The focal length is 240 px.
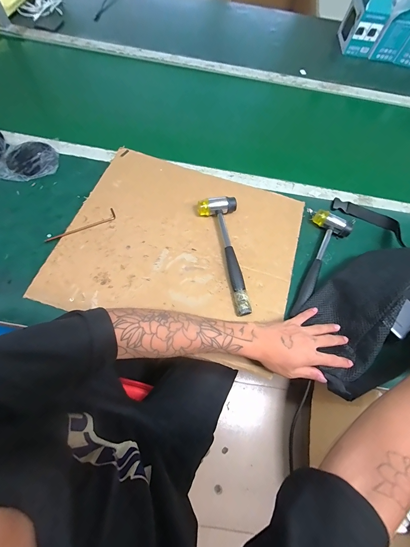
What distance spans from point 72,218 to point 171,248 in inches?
8.57

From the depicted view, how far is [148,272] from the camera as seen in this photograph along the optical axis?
464 millimetres

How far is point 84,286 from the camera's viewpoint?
1.448 feet

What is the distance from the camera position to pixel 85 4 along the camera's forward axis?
85.1 centimetres

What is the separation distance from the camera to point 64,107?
0.945 meters

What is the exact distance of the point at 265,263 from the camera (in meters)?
0.487

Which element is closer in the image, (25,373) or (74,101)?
(25,373)

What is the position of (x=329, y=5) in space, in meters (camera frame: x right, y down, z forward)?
(0.899, -1.939, 1.751)

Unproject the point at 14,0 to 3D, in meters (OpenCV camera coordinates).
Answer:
(-0.630, -0.902, 0.798)

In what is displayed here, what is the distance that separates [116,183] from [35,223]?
0.183 metres

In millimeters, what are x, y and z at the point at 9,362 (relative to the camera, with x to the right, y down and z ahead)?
(-184, 84, 228)

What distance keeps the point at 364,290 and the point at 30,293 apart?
1.912ft

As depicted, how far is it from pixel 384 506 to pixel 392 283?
288 mm

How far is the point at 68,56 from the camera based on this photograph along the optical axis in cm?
83.4

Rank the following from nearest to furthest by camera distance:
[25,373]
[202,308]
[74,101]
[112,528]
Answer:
[112,528] → [25,373] → [202,308] → [74,101]

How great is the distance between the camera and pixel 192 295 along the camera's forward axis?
1.488 feet

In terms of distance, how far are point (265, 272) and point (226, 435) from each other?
35.82 inches

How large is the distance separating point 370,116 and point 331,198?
26.00 inches

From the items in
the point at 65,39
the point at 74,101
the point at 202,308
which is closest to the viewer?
the point at 202,308

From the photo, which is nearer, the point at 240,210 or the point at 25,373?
the point at 25,373

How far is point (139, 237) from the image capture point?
49.1 cm

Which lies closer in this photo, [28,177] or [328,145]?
[28,177]

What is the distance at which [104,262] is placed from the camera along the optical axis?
1.524 feet
